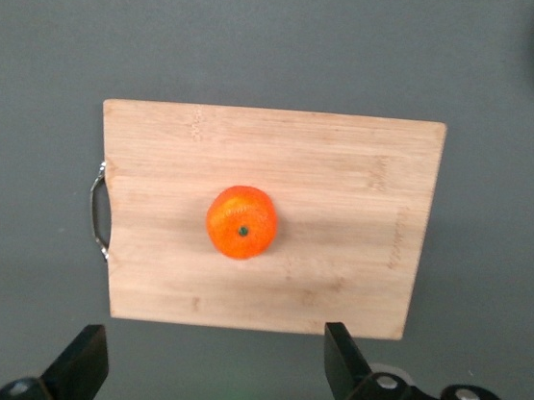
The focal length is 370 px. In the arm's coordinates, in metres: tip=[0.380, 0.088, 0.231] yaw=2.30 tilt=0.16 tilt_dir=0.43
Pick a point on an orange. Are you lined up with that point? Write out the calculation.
Orange: pixel (241, 219)
Going straight down, the gripper lands at: (237, 230)
Error right in the image ≈ 0.003 m
Error up in the image ≈ 0.009 m
Image right, in the arm's axes = (cos(yaw), sin(yaw)) = (cos(2.30), sin(2.30)) = (-0.666, 0.746)
Image up, in the arm's axes = (-sin(yaw), cos(yaw)) = (-0.746, -0.666)
Move = error right × image right + error up × image up = 0.003 × (-0.666, 0.746) + 0.009 × (-0.746, -0.666) = (-0.009, -0.004) m
Target = tip + move = (0.380, 0.088) + (-0.009, -0.004) = (0.371, 0.084) m
Distance to move = √((-0.009)² + (-0.004)²) = 0.010 m
Lined up (within 0.02 m)? 0.010 < 0.02, so yes
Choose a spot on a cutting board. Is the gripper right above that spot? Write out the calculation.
Cutting board: pixel (347, 179)
Going straight down, the gripper lands at: (237, 230)
Error right in the image ≈ 0.109 m
Error up in the image ≈ 0.034 m
Image right, in the arm's axes = (cos(yaw), sin(yaw)) = (cos(2.30), sin(2.30)) = (-0.666, 0.746)
Image up, in the arm's axes = (-sin(yaw), cos(yaw)) = (-0.746, -0.666)
Move = error right × image right + error up × image up = 0.109 × (-0.666, 0.746) + 0.034 × (-0.746, -0.666) = (-0.098, 0.059) m
Target = tip + move = (0.380, 0.088) + (-0.098, 0.059) = (0.282, 0.147) m
Distance to move = √((-0.098)² + 0.059²) = 0.114 m
Lined up (within 0.02 m)? 0.114 ≥ 0.02, so no
